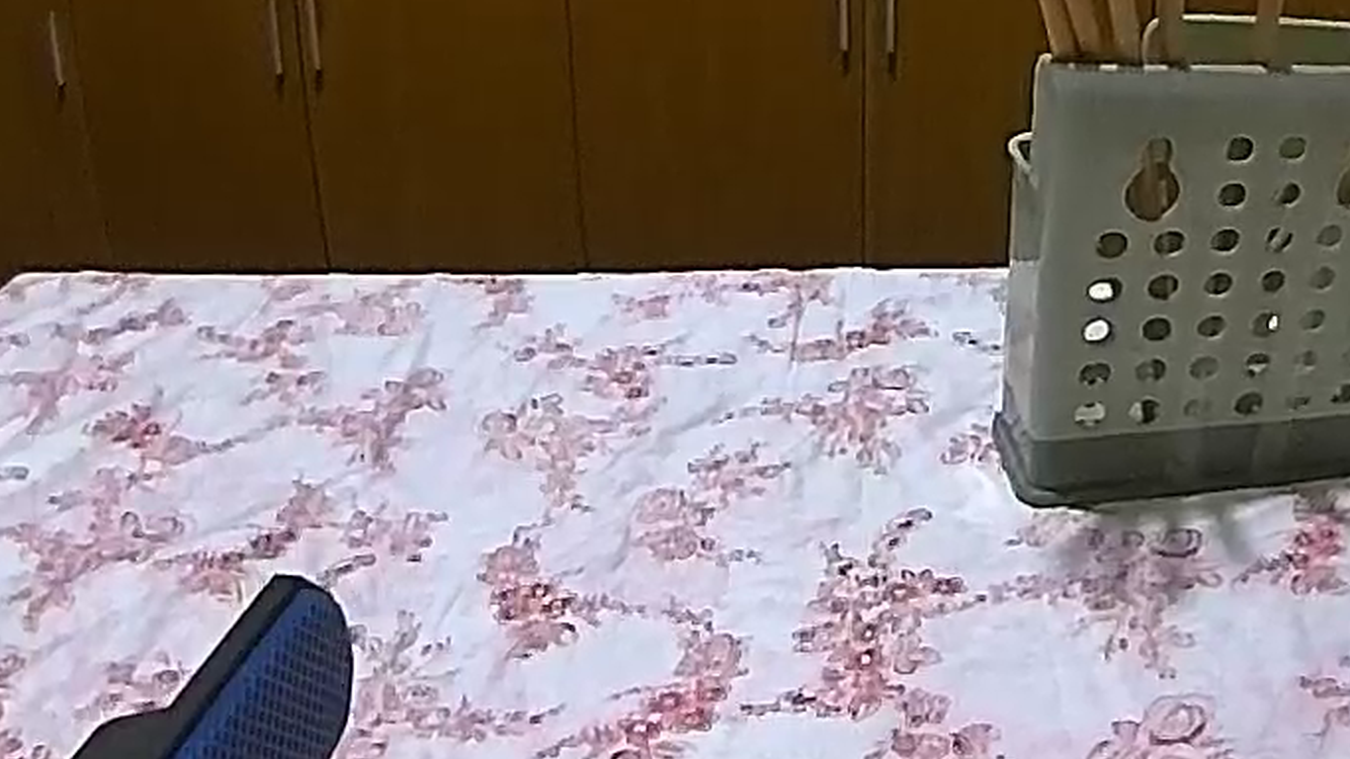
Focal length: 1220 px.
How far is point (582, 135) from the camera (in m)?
1.595
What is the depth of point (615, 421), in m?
0.431
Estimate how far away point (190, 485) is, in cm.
37.3
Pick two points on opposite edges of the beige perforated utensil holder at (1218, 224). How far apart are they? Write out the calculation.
Physical span ≈ 15.7 cm
Edge pixels: (1212, 489), (1238, 19)
Span in pixels = sqrt((1238 - 1212)^2 + (489 - 19)^2) = 471 px
